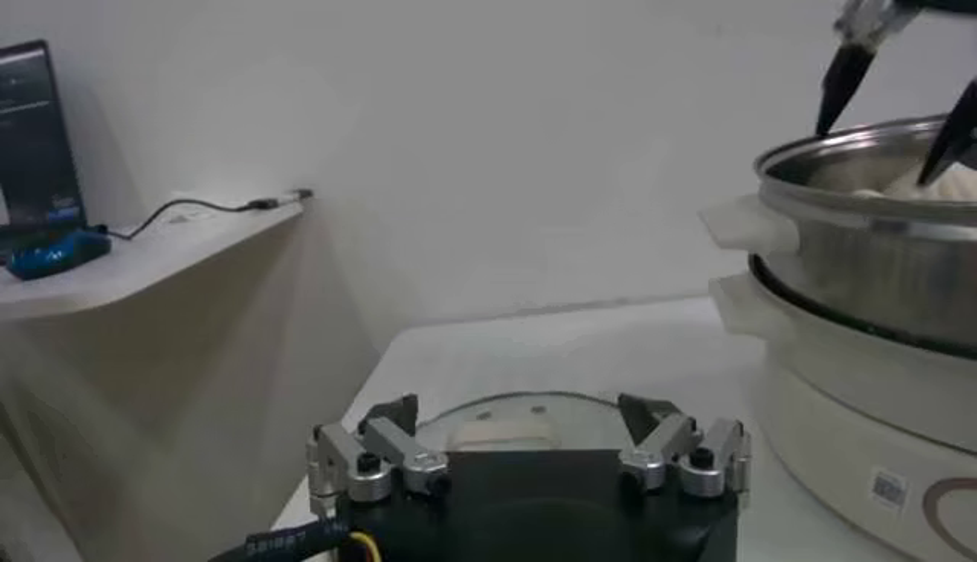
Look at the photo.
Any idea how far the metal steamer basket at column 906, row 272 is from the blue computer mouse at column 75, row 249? 654 mm
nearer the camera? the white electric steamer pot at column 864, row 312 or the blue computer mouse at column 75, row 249 The white electric steamer pot
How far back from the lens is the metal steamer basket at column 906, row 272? 235 mm
